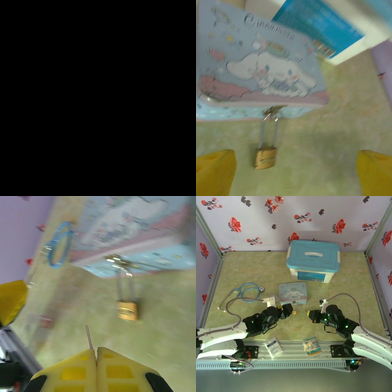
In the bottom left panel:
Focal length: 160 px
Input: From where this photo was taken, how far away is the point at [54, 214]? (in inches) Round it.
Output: Approximately 25 inches.
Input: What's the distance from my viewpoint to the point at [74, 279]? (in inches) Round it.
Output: Approximately 14 inches.
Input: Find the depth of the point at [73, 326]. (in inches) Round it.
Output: Approximately 13 inches.
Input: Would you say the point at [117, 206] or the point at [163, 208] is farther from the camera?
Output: The point at [117, 206].
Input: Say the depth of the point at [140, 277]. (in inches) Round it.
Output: Approximately 9 inches.
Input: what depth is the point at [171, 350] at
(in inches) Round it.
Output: Approximately 7 inches.
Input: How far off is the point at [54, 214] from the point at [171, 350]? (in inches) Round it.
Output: Approximately 26 inches.
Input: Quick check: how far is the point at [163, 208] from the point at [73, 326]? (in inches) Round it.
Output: Approximately 10 inches.
